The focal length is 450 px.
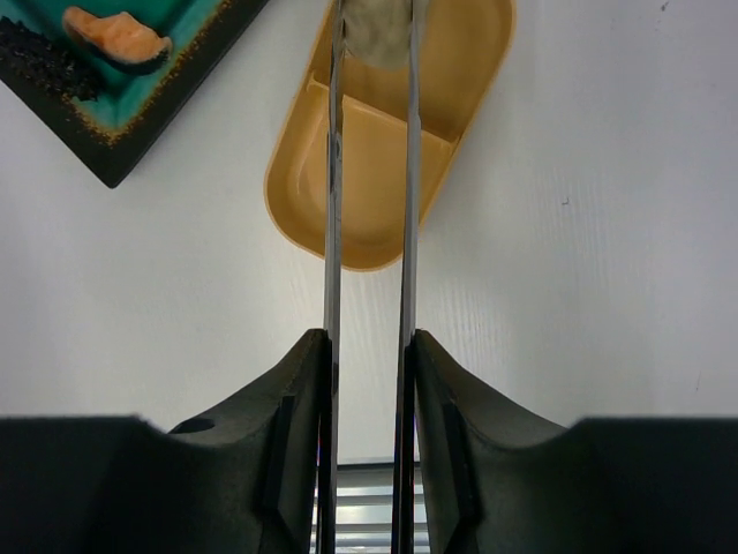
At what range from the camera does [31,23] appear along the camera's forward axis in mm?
304

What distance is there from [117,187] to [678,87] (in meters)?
0.39

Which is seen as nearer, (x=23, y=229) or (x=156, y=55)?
(x=156, y=55)

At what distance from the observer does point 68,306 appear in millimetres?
377

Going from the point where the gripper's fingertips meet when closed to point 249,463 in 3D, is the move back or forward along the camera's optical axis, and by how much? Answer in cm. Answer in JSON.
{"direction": "back", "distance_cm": 10.4}

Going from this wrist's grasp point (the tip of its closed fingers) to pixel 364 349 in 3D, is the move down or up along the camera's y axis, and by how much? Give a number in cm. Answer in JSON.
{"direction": "down", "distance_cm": 3.2}

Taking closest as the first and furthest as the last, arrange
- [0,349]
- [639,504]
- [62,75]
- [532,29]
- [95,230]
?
[639,504] < [532,29] < [62,75] < [95,230] < [0,349]

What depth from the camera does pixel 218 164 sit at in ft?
1.07

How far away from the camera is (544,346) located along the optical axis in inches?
12.85

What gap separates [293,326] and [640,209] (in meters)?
0.26

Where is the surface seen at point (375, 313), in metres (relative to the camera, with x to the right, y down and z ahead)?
(0.001, 0.023, 0.339)

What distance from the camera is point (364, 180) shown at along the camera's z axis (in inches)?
12.25

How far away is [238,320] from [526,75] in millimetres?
269

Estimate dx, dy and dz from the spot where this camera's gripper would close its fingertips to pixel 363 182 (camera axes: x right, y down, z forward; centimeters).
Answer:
(-0.5, -8.8, 16.3)

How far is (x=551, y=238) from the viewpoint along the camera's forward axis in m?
0.31

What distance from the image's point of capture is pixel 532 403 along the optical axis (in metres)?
0.34

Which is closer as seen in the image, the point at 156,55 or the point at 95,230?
the point at 156,55

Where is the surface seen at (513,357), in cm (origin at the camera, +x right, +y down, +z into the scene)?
(10.3, 5.5, 33.2)

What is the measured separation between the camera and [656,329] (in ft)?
1.02

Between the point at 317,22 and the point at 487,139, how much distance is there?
0.13 metres

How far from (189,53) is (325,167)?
11.4 cm

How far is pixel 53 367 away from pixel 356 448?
0.913ft

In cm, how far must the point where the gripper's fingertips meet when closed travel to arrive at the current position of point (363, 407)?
22.7

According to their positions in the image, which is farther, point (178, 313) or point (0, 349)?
point (0, 349)

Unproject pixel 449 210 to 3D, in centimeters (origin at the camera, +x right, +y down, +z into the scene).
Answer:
(5.2, -4.9, 31.1)

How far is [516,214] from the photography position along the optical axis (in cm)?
30.5

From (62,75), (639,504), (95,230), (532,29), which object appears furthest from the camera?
(95,230)
